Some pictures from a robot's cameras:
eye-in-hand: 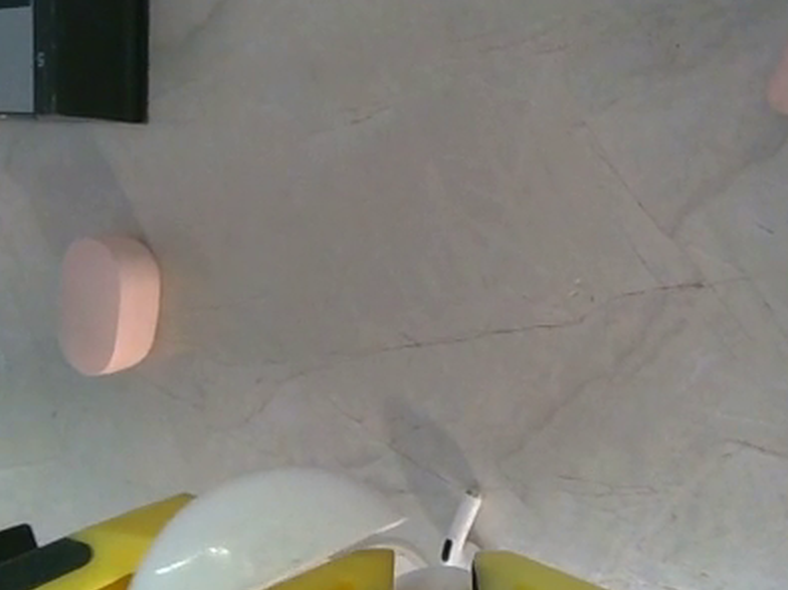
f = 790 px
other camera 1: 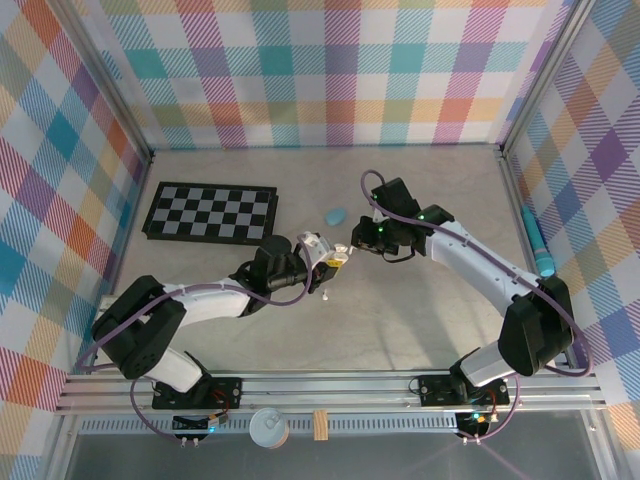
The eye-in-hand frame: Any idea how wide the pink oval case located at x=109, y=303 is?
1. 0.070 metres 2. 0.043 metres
2
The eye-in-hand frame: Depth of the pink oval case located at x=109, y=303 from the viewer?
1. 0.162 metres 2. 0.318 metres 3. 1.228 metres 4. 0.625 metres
2
